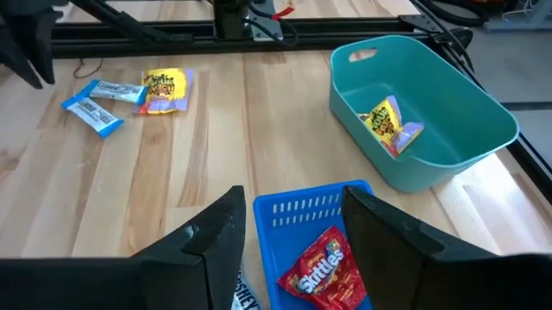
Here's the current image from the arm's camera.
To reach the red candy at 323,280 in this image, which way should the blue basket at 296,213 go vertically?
down
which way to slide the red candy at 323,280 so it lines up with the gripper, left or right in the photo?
left
